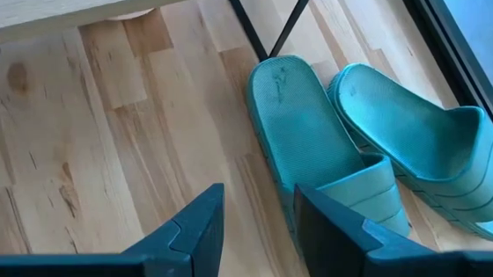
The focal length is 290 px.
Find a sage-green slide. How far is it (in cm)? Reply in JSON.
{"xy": [445, 145], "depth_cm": 31.2}
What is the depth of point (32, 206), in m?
0.249
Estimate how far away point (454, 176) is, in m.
0.267
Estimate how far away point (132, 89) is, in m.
0.290
